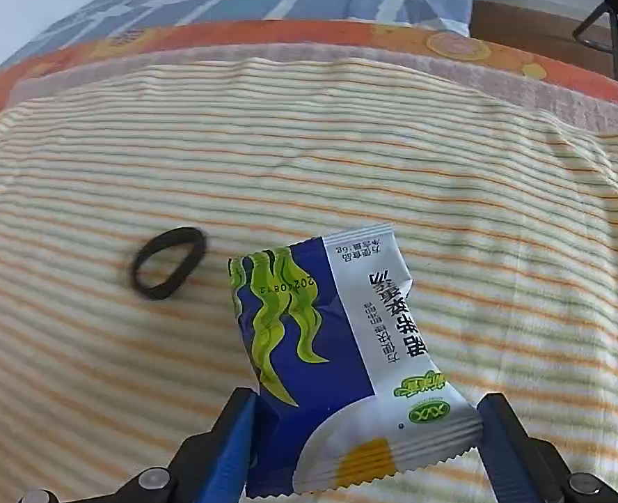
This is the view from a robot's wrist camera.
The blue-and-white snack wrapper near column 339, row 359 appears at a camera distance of 4.6 in.
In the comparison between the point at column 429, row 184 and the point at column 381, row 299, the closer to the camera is the point at column 381, row 299.
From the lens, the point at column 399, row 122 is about 9.8 in away.
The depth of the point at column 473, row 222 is 7.7 in.
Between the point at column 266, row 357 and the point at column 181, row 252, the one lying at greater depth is the point at column 181, row 252.
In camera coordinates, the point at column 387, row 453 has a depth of 3.8 in.
